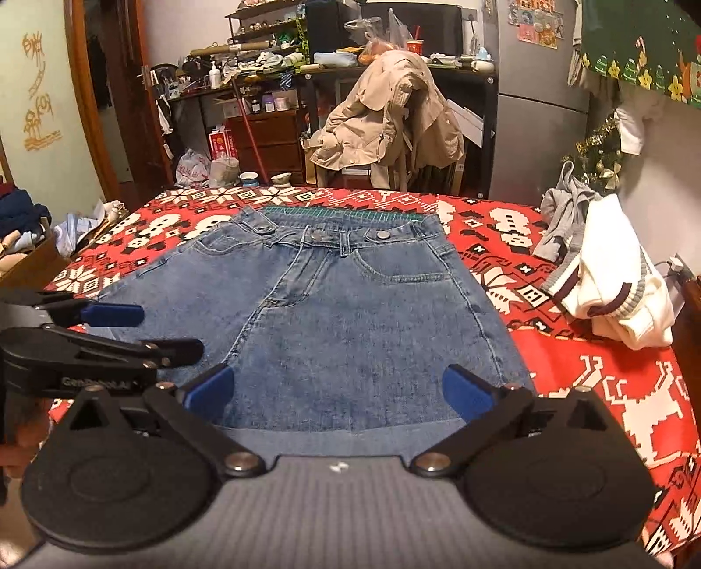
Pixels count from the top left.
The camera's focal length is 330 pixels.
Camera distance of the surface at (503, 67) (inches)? 43.4 inches or so.
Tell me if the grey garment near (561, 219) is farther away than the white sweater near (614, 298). yes
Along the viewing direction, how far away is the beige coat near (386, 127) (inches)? I'd say 39.5 inches.
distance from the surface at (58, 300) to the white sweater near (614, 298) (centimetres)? Roughly 45.7 centimetres.
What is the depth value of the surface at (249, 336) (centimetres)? The surface at (249, 336) sits about 29.9 centimetres away.
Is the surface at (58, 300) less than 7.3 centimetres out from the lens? no
